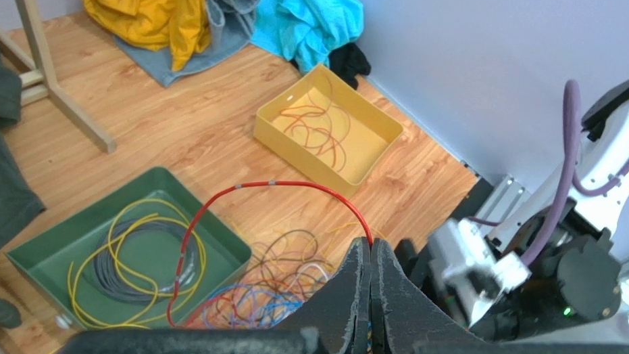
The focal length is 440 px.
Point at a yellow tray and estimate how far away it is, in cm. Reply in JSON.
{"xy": [323, 128], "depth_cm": 80.6}
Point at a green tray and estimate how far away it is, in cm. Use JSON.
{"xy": [41, 258], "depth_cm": 52.4}
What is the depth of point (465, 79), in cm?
85.7
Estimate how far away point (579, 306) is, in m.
0.311
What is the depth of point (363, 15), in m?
0.913
